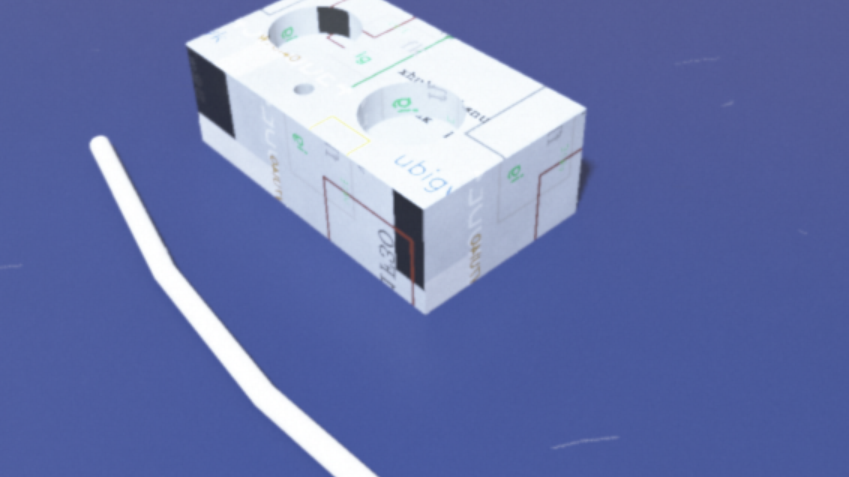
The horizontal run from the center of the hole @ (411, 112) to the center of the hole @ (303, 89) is 3 centimeters.
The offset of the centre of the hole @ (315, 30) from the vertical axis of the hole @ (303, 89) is 3 centimeters.
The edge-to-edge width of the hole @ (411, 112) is 3 centimeters.
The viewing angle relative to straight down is 47°.
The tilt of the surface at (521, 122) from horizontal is 0°.
